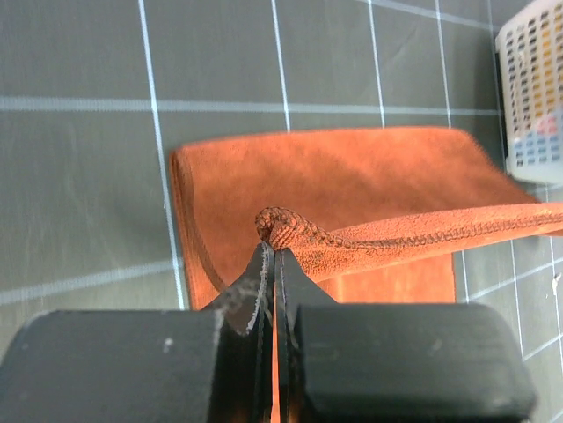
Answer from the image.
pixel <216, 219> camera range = 25.0 centimeters
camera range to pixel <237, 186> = 26.1 centimeters
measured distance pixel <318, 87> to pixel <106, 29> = 16.6 centimeters
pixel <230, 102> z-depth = 26.1 centimeters
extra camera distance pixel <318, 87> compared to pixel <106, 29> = 8.1 centimeters
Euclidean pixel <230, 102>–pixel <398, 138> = 17.6 centimeters
